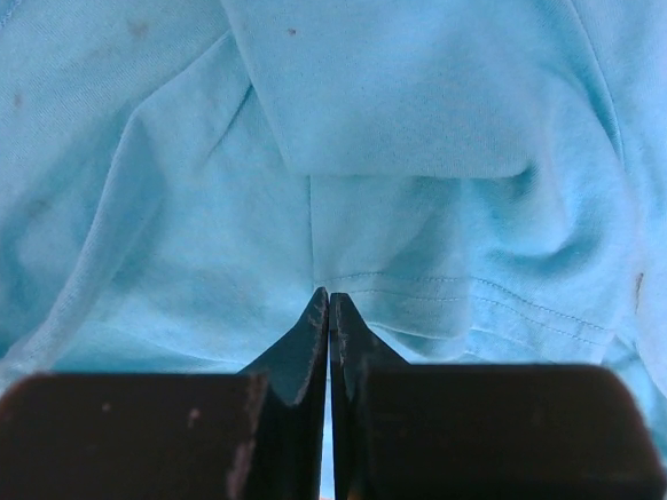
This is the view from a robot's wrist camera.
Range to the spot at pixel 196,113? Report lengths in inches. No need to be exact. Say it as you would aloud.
five inches
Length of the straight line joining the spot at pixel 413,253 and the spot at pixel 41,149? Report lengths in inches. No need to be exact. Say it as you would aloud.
five inches
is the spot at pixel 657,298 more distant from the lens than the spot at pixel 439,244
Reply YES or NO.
YES
